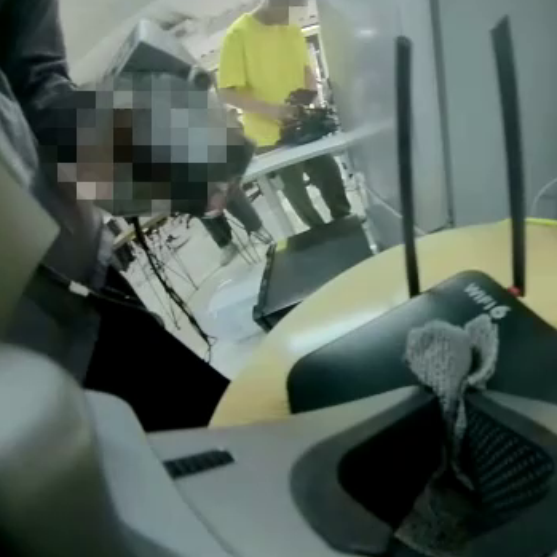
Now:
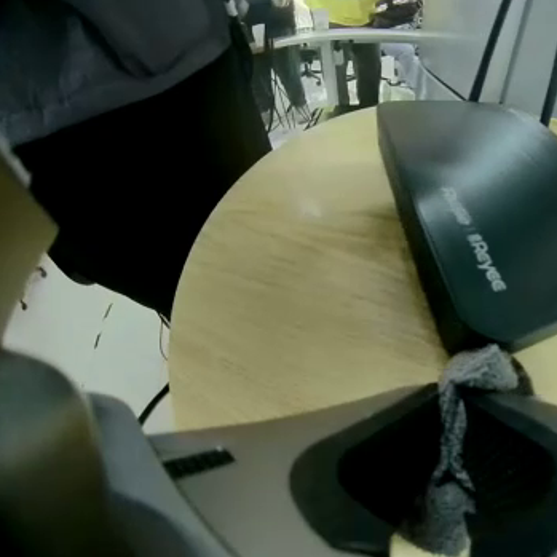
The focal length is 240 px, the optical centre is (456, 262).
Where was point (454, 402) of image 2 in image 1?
on the gripper
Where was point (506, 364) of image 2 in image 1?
moved
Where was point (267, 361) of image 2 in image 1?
out of view
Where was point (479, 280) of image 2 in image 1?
moved
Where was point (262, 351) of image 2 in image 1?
out of view
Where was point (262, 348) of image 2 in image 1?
out of view
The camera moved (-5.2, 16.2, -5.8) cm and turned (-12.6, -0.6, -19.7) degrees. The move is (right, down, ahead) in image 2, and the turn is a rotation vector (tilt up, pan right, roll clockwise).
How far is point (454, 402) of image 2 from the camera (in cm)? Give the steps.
Match in image 1: it moves with the camera, so can't triangulate
Depth by eye: about 10.0 cm
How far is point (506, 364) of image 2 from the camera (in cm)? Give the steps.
Match in image 1: it moved, so can't triangulate
Depth by eye: about 10.6 cm
